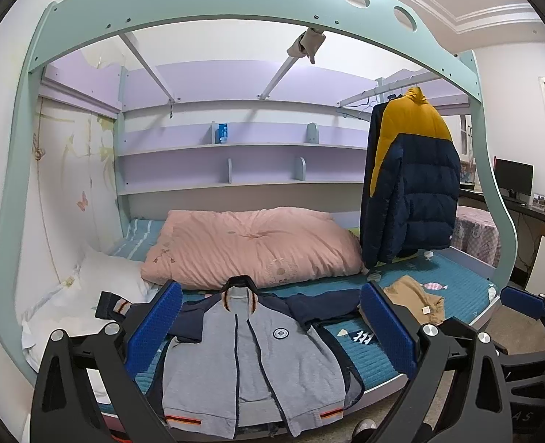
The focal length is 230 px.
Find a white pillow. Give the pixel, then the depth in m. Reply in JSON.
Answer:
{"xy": [100, 287], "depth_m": 0.648}

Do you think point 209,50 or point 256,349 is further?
point 209,50

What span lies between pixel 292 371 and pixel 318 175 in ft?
4.09

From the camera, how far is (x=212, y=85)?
119.3cm

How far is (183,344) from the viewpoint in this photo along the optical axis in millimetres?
574

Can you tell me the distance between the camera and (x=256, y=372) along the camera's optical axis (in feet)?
1.65

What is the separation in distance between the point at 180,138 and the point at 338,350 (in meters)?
1.37

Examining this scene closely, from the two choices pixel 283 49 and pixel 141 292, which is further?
pixel 283 49

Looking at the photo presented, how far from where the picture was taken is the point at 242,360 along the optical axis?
0.55 m

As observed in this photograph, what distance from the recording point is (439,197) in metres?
0.85

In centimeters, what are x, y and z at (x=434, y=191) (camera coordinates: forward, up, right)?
(85.4, 14.0, 77.1)

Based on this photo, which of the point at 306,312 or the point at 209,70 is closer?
the point at 306,312

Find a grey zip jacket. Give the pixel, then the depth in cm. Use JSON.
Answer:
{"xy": [253, 364], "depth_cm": 53.5}

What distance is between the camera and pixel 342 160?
148.5 cm

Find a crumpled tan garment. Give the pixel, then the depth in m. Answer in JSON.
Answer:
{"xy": [414, 302], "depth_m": 0.615}

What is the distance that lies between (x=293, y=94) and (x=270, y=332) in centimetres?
140.4

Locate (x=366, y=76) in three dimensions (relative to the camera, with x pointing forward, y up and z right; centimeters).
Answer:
(140.5, 116.8, 75.9)

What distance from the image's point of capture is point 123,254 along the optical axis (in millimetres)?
961

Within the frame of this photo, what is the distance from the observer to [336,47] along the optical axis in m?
1.29

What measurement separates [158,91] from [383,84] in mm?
1638
